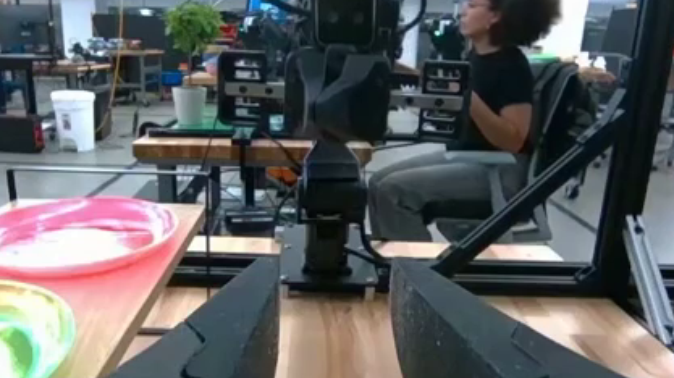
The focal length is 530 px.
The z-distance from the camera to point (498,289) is 69.3 centimetres.
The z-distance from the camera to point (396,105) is 38.5 centimetres.
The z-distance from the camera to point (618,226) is 67.7 centimetres.
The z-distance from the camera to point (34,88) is 488.9 centimetres.
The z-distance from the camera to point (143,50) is 508.5 centimetres.
